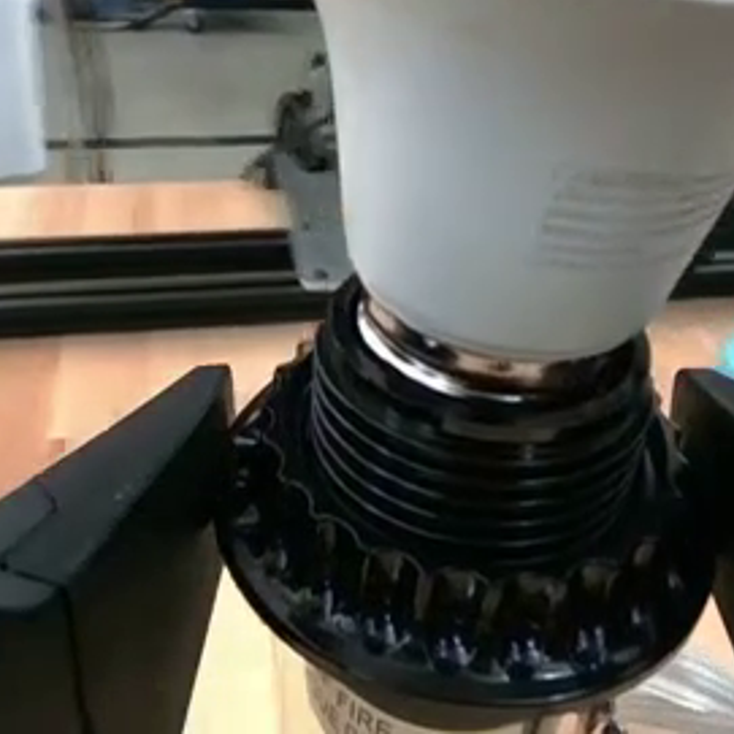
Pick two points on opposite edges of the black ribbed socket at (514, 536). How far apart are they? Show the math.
Actual size: about 5.1 cm
Opposite edges: (229, 486), (707, 571)
Size in the image = sqrt((707 - 229)^2 + (571 - 486)^2) = 485 px
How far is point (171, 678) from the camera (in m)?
0.082
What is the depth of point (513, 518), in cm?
8.3
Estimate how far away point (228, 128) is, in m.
2.655
